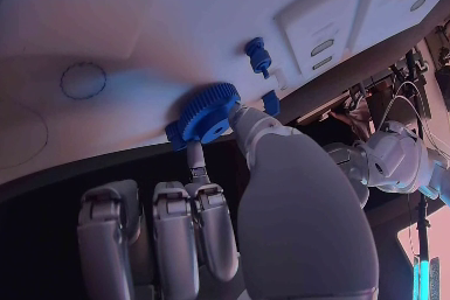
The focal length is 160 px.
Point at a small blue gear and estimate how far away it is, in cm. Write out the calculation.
Position in the image: (203, 119)
Opposite edges: (175, 148), (235, 87)
Apparent size = √((235 - 175)² + (148 - 87)²) = 86 px
Physical size ≈ 7.6 cm
Distance = focal length · physical size / apparent size = 160 · 7.6 / 86 = 14.1 cm
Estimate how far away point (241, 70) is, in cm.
12.0
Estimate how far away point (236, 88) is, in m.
0.144
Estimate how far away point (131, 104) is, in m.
0.086
